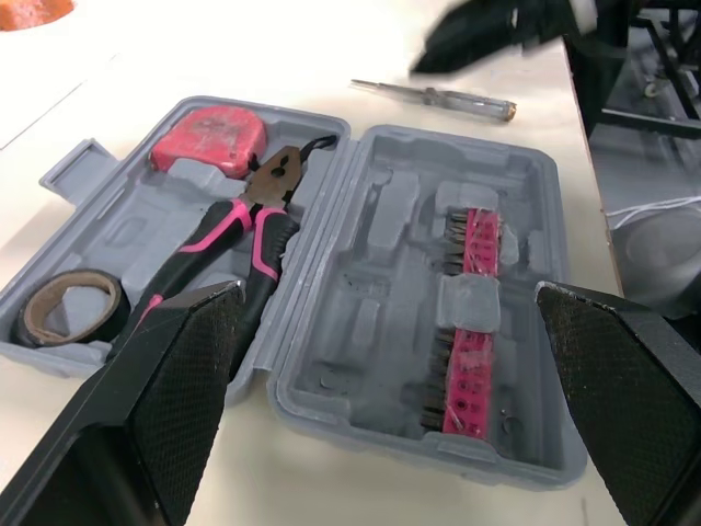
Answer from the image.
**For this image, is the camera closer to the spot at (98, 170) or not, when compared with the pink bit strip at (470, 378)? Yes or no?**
No

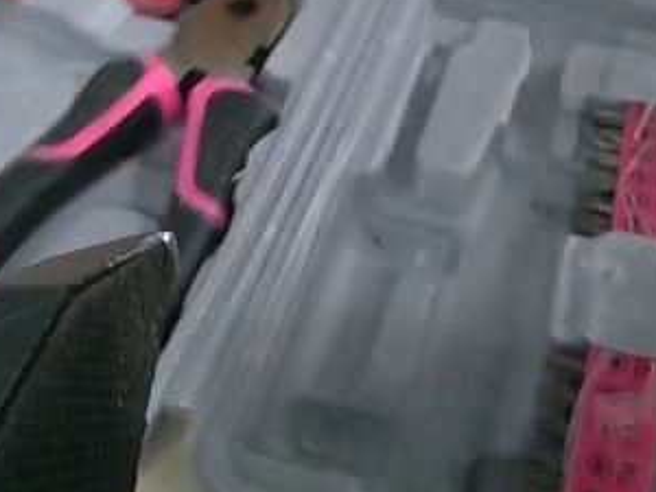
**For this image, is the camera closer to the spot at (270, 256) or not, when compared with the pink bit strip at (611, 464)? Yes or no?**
No

